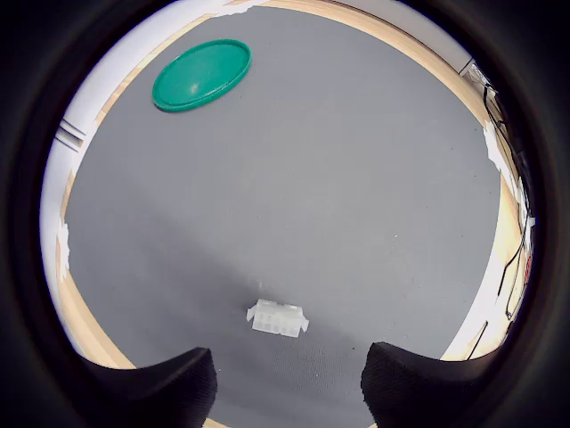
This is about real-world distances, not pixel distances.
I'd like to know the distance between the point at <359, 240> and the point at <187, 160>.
That's roughly 11.3 centimetres.

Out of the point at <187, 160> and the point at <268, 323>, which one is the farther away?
Looks like the point at <187, 160>.

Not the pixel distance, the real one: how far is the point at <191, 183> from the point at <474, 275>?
It comes to 22.0 centimetres.

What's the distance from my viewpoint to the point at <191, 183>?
Approximately 14.1 centimetres.

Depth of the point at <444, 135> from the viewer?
Maybe 14.5 centimetres.

